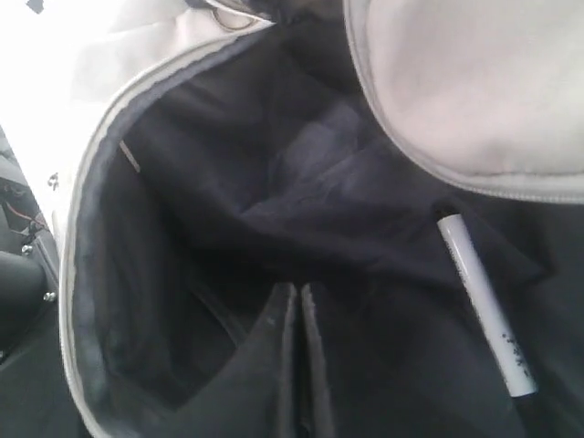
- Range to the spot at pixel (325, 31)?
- about 27.5 cm
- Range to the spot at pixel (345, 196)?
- about 27.4 cm
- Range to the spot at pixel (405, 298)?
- about 26.9 cm
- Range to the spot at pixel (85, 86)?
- about 25.3 cm
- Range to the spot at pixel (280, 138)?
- about 28.5 cm
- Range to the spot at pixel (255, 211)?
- about 27.5 cm
